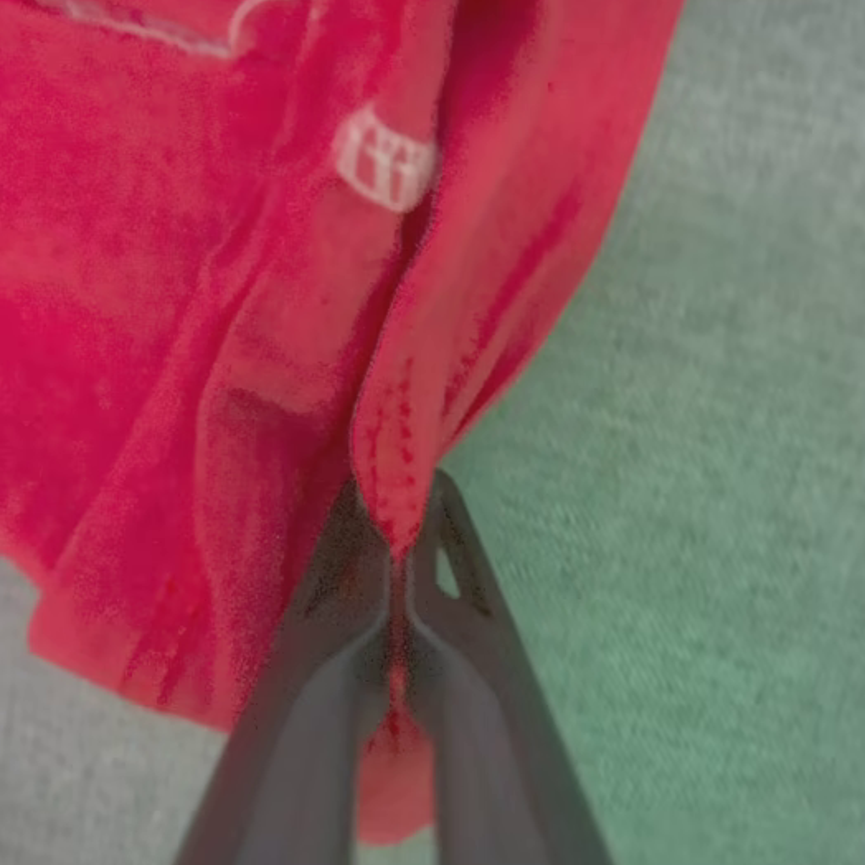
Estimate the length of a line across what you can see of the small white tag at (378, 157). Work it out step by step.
True size ≈ 1.1 cm
Opposite edges: (337, 132), (426, 188)
Apparent size = √((426 - 337)² + (188 - 132)²) = 105 px
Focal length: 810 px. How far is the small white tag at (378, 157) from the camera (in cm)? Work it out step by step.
Depth = focal length × true size / apparent size = 810 × 1.1 / 105 = 8.5 cm
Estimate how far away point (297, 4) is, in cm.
8.7
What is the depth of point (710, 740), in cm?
10.6
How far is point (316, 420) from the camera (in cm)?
9.2
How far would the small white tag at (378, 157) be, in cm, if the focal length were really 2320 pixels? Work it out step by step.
Depth = focal length × true size / apparent size = 2320 × 1.1 / 105 = 24.3 cm
